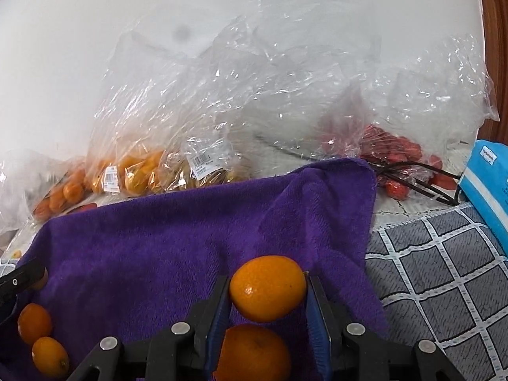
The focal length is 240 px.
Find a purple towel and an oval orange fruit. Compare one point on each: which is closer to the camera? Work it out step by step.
Purple towel: pixel (128, 267), depth ~ 19.2 cm
Oval orange fruit: pixel (266, 286), depth ~ 10.1 cm
Compare the depths: 10.1 < 19.2
Closer: oval orange fruit
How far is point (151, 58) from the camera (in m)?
0.22
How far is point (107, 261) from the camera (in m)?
0.20
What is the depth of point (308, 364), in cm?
10.7
